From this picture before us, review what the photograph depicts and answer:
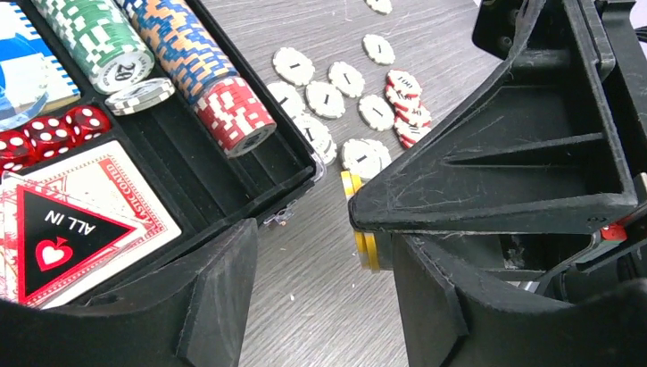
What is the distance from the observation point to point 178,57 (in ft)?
0.796

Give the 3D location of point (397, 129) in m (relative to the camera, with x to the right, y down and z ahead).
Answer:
(0.071, -0.051, 0.368)

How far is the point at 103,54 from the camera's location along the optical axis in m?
0.215

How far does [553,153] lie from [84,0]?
0.250m

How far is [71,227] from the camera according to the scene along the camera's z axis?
18.5cm

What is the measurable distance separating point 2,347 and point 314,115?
0.996 ft

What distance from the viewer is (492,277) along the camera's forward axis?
0.297ft

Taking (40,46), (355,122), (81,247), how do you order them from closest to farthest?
(81,247), (40,46), (355,122)

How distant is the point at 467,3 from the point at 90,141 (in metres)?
0.549

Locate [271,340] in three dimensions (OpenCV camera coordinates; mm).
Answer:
(-32, 98, 239)

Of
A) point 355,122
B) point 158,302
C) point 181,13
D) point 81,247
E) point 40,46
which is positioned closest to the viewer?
point 158,302

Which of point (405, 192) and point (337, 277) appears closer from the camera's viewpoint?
point (405, 192)

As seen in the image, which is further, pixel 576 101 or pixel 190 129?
pixel 190 129

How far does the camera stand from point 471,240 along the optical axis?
0.164 meters

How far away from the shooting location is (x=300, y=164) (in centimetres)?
27.1

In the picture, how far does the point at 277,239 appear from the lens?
268 millimetres

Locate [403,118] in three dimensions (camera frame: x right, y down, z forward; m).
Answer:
(0.078, -0.063, 0.374)

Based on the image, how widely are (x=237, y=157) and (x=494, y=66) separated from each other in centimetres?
41.8

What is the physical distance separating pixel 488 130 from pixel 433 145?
2.0 centimetres

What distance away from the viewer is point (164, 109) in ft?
0.801

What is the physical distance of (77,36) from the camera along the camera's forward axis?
217 millimetres

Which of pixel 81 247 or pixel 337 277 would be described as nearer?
pixel 81 247

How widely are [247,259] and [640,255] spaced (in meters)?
0.339
